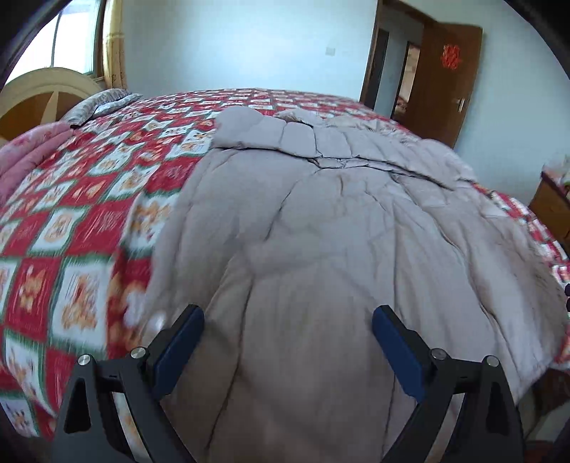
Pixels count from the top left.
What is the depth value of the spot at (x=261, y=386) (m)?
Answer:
That's 0.090 m.
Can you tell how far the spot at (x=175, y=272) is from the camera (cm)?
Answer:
I'd say 12.7 cm.
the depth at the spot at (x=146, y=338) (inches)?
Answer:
It's roughly 3.8 in from the lens.
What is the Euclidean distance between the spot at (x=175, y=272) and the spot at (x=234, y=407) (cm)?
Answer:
Estimated: 8.8 cm.
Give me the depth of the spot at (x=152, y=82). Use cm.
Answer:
Estimated at 138.5 cm.
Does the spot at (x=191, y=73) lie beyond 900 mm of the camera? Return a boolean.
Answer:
True
